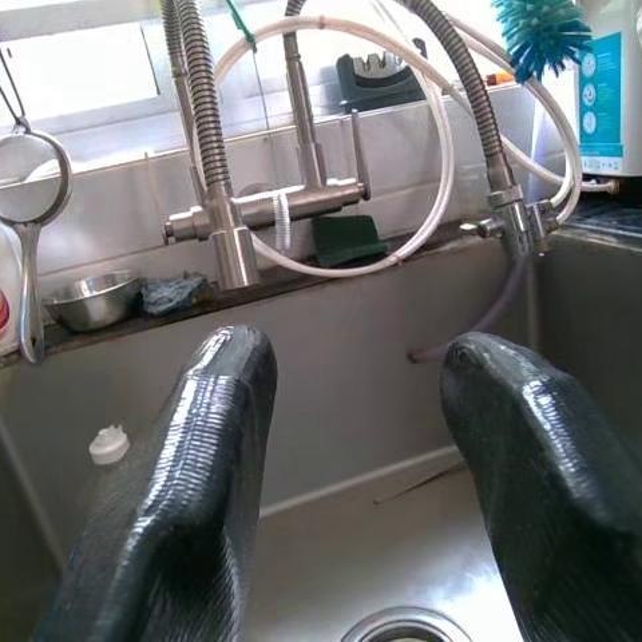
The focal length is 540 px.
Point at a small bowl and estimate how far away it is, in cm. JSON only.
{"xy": [98, 301], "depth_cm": 45.5}
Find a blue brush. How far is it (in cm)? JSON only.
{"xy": [547, 34], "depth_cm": 38.1}
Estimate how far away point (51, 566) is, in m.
0.483
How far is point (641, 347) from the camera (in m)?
0.432
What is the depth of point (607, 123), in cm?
48.9
